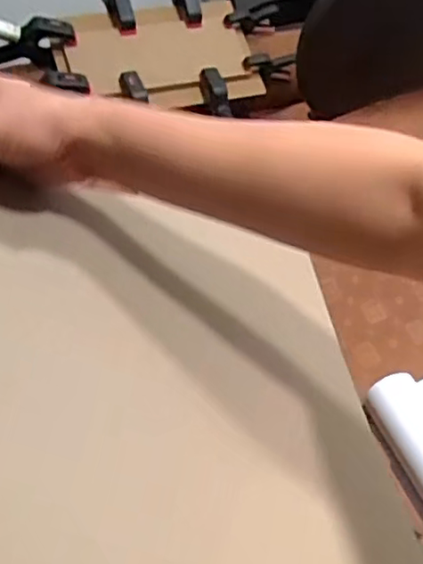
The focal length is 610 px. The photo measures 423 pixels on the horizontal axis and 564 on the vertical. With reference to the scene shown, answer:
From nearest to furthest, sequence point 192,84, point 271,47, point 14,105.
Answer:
point 14,105, point 192,84, point 271,47

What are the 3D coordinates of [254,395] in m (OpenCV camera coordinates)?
(0.034, 0.090, 0.480)

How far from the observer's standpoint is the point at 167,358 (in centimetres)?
46.8

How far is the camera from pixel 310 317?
21.22 inches

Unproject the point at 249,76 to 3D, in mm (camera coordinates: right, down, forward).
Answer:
(72, -377, 1156)

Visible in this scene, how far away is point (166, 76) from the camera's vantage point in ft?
3.704

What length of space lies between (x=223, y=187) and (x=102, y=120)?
0.091 metres

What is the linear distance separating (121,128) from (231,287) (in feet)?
0.524

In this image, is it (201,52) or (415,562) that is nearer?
(415,562)

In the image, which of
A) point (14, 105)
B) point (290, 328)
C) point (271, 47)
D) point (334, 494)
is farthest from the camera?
point (271, 47)

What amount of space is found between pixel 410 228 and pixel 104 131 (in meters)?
0.208

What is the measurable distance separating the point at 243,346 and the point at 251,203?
13.1 centimetres

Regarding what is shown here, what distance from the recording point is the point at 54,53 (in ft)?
3.598

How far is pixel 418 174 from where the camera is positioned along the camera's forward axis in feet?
1.211

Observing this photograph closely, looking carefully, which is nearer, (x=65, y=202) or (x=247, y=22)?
(x=65, y=202)

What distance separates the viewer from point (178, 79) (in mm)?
1137

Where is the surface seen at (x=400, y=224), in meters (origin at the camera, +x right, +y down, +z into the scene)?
(0.116, -0.035, 0.374)

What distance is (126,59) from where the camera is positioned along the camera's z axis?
1.105 m

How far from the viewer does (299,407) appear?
0.487m

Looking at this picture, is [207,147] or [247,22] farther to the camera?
[247,22]

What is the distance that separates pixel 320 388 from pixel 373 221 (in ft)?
0.569

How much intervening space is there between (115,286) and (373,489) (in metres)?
0.258

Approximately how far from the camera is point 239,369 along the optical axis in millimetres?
484
